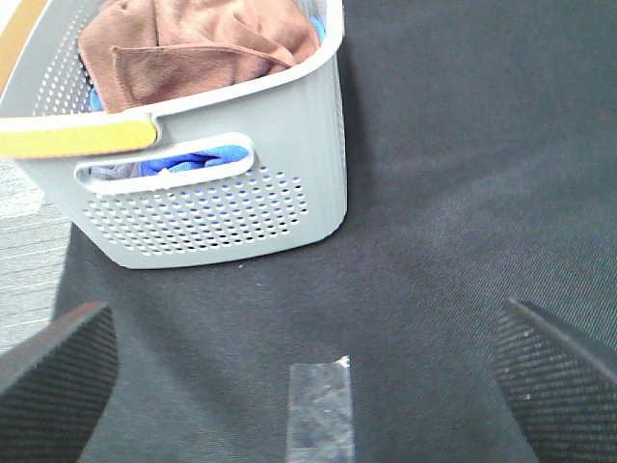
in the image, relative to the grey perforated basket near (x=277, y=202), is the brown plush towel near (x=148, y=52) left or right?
left
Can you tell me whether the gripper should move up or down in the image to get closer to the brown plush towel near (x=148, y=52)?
up
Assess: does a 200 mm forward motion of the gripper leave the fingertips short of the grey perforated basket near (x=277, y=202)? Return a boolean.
True
